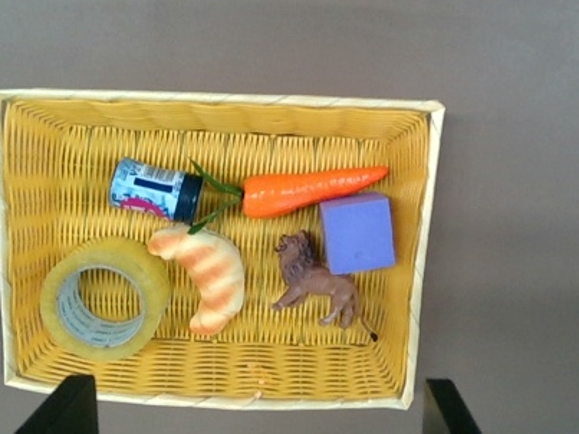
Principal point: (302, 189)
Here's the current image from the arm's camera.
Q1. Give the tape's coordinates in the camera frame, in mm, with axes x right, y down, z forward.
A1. (-206, 143, 536)

